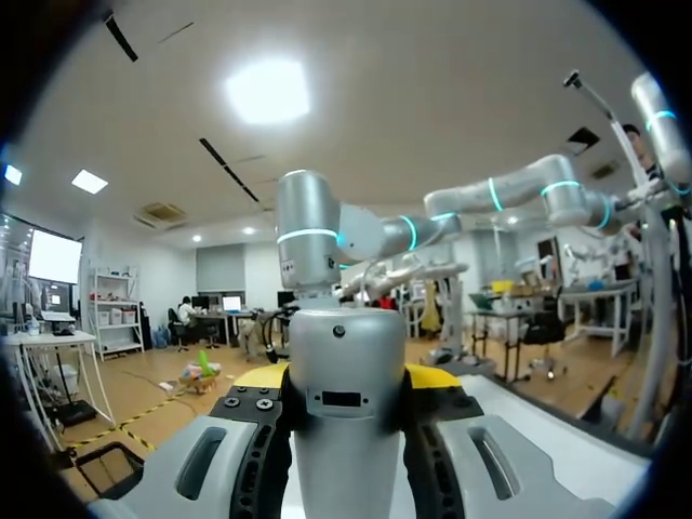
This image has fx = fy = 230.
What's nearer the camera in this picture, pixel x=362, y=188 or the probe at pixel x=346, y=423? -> probe at pixel x=346, y=423
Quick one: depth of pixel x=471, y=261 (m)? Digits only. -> 4.42
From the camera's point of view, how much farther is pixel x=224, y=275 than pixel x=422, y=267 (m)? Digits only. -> 3.39
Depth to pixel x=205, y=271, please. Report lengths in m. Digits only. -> 4.83
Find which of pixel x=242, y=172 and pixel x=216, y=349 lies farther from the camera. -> pixel x=216, y=349
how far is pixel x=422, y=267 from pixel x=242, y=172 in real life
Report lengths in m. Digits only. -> 2.49
